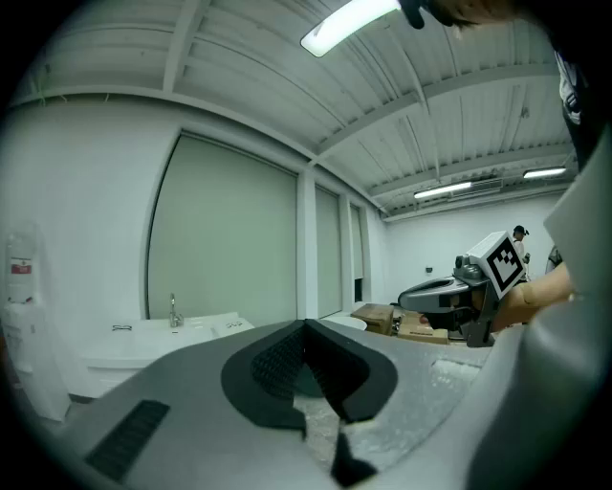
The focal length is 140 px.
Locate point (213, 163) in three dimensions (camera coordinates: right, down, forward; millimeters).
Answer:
(-954, -878, 1243)

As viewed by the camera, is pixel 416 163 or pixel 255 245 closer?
pixel 255 245

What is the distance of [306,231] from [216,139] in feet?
4.968

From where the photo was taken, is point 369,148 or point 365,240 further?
point 365,240

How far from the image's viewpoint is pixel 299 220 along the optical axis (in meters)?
1.899

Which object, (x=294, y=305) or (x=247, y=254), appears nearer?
(x=247, y=254)

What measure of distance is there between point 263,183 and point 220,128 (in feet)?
2.564

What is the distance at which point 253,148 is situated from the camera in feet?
4.779

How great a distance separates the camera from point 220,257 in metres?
1.243

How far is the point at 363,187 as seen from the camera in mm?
2769

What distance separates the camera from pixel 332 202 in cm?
257.2

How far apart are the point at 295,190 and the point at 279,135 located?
2.555 feet

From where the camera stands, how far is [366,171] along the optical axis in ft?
7.783

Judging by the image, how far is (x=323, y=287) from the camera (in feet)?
7.053

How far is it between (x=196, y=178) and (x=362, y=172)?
8.485 feet

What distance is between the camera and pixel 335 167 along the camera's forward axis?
6.772 feet

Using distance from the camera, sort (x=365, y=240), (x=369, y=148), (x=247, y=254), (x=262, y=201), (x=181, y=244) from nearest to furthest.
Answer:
(x=181, y=244), (x=247, y=254), (x=262, y=201), (x=369, y=148), (x=365, y=240)

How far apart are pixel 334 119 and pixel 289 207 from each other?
4.123 ft

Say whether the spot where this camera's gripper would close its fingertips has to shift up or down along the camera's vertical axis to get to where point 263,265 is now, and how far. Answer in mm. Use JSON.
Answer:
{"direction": "down", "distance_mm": 153}

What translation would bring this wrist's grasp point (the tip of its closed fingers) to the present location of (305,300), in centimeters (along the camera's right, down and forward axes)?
(0.0, 60.5, 158.0)

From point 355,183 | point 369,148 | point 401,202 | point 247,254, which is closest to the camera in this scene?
point 247,254

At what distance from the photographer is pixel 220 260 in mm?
1240

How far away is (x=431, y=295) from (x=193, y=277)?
1.463 metres

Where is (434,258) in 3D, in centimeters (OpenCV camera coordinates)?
(334.5, 31.1, 298.4)

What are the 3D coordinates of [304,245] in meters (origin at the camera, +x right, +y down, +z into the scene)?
(-0.003, -0.016, 1.793)

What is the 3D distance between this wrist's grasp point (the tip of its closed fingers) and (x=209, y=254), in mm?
1379

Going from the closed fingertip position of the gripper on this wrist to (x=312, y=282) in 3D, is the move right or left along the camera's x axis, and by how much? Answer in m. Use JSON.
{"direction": "right", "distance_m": 0.085}
